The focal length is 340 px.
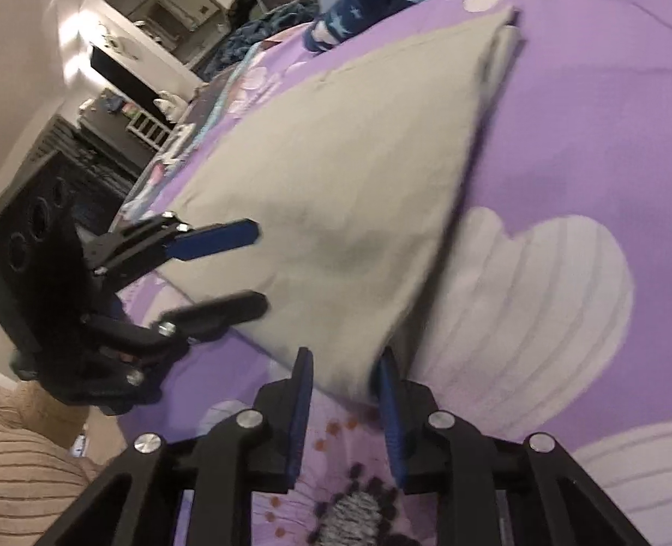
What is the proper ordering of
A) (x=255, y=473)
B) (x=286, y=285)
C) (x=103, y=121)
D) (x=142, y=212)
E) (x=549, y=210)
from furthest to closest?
(x=103, y=121) > (x=142, y=212) > (x=286, y=285) > (x=549, y=210) > (x=255, y=473)

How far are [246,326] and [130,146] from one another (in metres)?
4.926

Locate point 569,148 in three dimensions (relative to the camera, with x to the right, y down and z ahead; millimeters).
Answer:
(93, -50, 104)

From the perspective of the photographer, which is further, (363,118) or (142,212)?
(142,212)

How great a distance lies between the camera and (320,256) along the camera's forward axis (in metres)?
0.184

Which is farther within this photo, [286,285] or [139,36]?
[139,36]

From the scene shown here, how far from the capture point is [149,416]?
0.235 metres

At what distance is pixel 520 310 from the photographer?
0.098m

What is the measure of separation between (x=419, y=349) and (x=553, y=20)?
0.231 meters

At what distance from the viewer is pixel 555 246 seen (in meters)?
0.097

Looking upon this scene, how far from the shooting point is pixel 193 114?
1.031 m

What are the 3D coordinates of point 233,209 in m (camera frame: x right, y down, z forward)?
(-0.097, -0.060, 0.304)

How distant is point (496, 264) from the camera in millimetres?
110

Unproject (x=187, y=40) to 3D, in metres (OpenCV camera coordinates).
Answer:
(-1.830, -2.856, 3.108)

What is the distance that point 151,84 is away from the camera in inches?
110.90

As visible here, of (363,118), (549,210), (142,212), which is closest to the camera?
(549,210)

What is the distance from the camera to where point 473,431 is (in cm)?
7.1

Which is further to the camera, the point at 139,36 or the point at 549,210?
the point at 139,36

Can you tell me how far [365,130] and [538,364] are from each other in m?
0.185

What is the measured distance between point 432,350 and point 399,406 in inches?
1.32

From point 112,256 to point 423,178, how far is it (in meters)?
0.191

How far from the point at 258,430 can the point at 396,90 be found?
0.230 metres

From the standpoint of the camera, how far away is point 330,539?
10.2cm
